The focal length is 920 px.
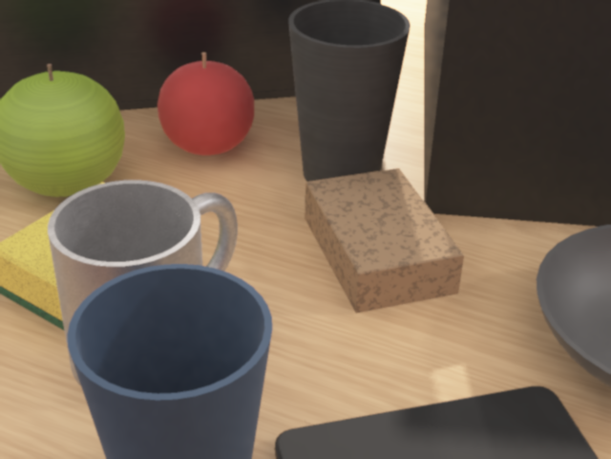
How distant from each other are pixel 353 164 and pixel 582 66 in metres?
0.152

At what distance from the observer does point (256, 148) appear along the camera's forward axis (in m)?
0.651

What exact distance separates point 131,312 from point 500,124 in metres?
0.270

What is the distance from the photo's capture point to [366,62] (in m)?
0.542

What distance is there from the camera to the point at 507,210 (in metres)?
0.583

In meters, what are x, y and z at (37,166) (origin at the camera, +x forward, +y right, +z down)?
(0.554, -0.161, -0.038)

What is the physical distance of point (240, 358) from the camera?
15.18 inches

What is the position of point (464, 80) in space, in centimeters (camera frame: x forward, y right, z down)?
(53.5, 9.2, -8.6)

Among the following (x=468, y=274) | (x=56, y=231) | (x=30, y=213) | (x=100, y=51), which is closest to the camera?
(x=56, y=231)

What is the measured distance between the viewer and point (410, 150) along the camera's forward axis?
654 mm

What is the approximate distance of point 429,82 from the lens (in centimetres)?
65.7

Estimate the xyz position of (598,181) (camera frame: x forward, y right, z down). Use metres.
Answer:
(0.564, 0.179, -0.029)

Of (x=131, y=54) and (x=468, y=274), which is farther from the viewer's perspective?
(x=131, y=54)

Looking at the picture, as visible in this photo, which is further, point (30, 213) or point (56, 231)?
point (30, 213)

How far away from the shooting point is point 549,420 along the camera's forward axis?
0.436 meters

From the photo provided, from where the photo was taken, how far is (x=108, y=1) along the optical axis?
63.1 centimetres

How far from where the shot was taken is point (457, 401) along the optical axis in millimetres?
445

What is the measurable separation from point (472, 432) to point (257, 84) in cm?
35.8

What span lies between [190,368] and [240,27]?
33.4cm

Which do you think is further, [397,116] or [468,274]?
[397,116]

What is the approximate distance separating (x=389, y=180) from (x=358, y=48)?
0.276ft

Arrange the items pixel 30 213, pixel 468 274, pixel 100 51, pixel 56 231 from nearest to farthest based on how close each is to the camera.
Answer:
pixel 56 231
pixel 468 274
pixel 30 213
pixel 100 51

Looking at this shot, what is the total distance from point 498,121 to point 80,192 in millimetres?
249
